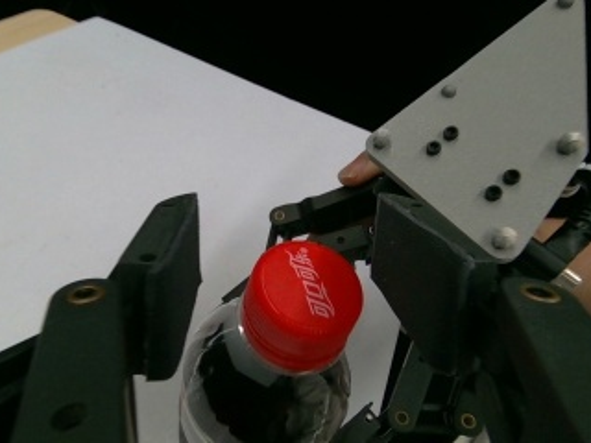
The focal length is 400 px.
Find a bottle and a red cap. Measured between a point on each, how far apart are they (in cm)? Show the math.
Bottle: at (265, 362), depth ≈ 11.1 cm
Red cap: at (301, 301), depth ≈ 10.2 cm
Difference across the image ≈ 2.1 cm
Depth difference = 11.1 - 10.2 = 0.9 cm
Straight-line distance = √(difference across the image² + depth difference²) = √(2.1² + 0.9²) = 2.3 cm
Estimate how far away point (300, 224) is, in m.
0.188
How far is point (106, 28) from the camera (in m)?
0.534
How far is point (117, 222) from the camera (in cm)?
33.2
